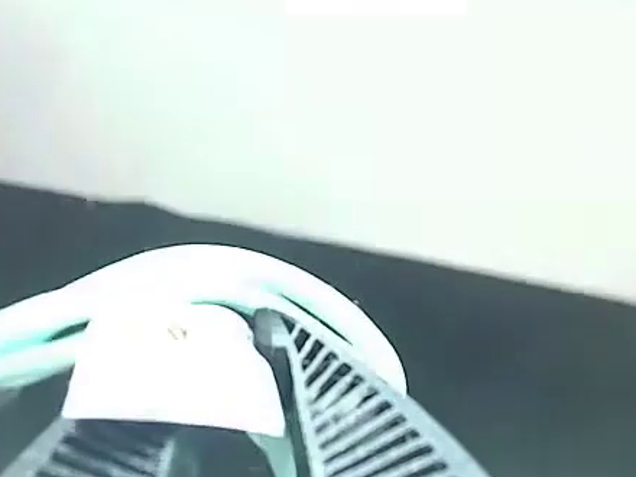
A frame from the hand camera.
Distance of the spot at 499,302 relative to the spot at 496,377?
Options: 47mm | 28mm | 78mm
78mm
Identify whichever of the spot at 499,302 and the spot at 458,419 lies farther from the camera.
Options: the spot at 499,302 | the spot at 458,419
the spot at 499,302
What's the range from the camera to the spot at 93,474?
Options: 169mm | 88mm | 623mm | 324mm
88mm
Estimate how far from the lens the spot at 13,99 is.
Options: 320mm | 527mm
527mm
